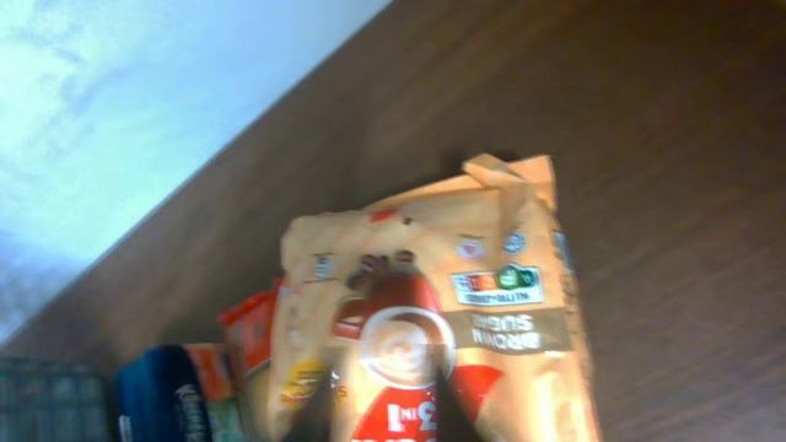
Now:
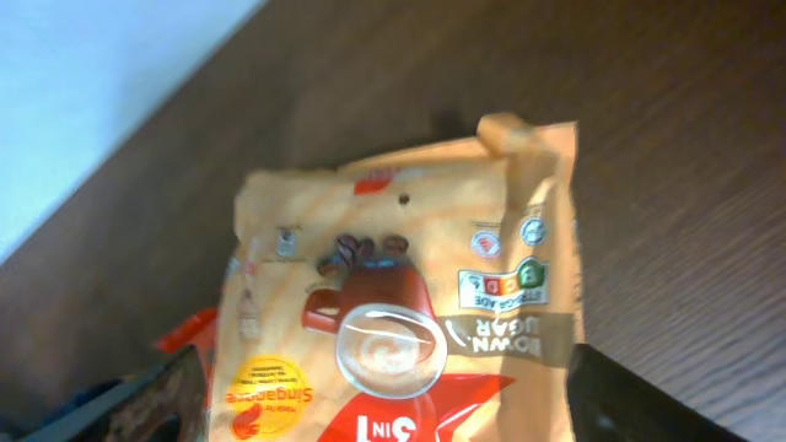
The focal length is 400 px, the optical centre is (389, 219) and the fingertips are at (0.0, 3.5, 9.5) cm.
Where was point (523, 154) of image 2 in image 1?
[506, 184]
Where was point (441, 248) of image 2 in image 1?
[443, 259]
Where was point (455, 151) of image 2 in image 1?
[452, 185]
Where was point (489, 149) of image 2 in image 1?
[480, 182]
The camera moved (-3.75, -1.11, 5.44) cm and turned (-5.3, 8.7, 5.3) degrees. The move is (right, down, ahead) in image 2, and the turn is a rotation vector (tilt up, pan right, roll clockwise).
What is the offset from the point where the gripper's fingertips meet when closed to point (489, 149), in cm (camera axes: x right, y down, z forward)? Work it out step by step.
In image 1: (480, 182)
Lens distortion: small
With the camera's turn undone = (480, 182) rotated by (5.3, -8.7, -5.3) degrees = (413, 140)
Shift in x = 413 - 489 = -76 px
Pixels from centre = 413 - 389 = 24 px
Depth = (focal length · move right - pixels from centre · move ahead) / shift = (400 · (-3.75) - 24 · 5.44) / (-76) = (-1500 - 130.56) / (-76) = -1630.56 / (-76) = 21.5 cm
Right of the camera = (x - centre x) · depth / focal length = (489 - 389) · 21.5 / 400 = 5.4 cm
Down from the camera = (y - centre y) · depth / focal length = (149 - 219) · 21.5 / 400 = -3.8 cm
Offset = (right, down, depth) - fingertips = (5.4, -3.8, 21.5) - (0.0, 3.5, 9.5) = (5.4, -7.3, 12.0) cm
Between the fingers? no
